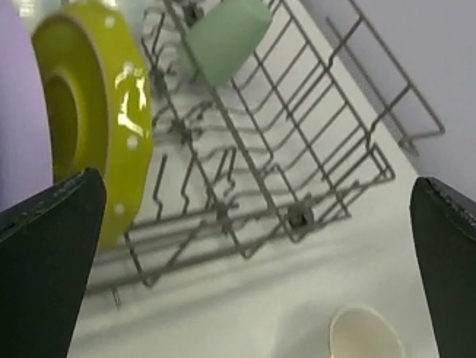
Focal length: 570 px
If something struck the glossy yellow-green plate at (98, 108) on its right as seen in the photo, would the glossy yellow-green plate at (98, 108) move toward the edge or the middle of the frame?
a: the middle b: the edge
b
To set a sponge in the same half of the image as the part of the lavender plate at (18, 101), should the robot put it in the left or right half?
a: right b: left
b
